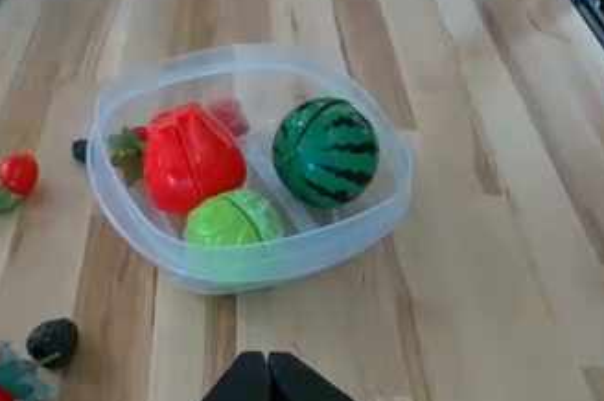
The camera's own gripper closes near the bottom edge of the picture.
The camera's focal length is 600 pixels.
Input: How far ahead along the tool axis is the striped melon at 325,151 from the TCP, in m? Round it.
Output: 0.23
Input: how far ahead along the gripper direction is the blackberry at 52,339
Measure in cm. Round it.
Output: 17
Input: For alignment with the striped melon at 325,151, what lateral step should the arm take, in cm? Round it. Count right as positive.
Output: 4
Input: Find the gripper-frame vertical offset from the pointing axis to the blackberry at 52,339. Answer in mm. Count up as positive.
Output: -73
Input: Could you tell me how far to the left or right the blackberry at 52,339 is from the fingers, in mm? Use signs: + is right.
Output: -94
